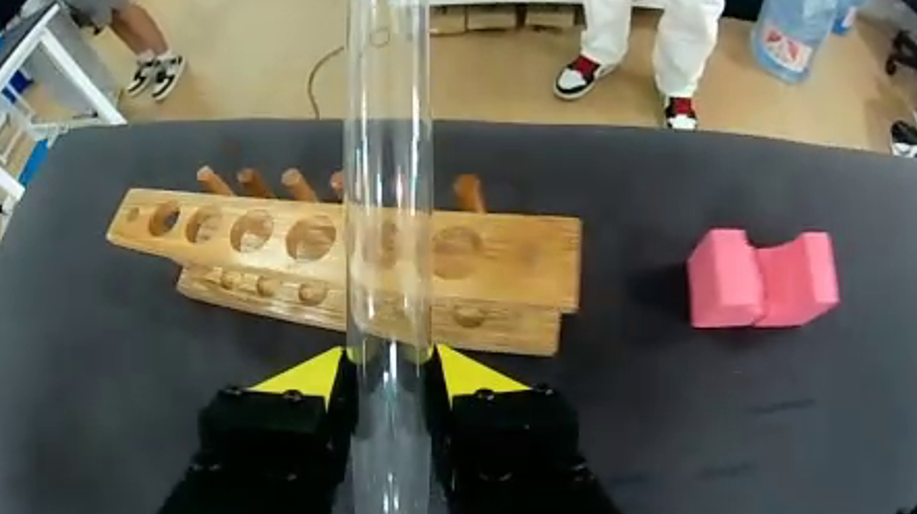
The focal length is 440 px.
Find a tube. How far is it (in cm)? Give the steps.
Location: (386, 125)
Endpoints: (347, 284), (428, 284)
Apparent span = 428 - 347 = 81 px
Real span ≈ 1.9 cm
Distance from the camera = focal length * real span / apparent span = 440 * 1.9 / 81 = 10.3 cm
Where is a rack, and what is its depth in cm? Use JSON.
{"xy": [225, 237], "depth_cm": 18.8}
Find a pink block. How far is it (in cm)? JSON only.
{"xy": [752, 280], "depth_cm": 16.6}
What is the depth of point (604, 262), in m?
0.23
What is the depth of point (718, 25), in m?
1.25
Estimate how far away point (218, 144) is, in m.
0.35
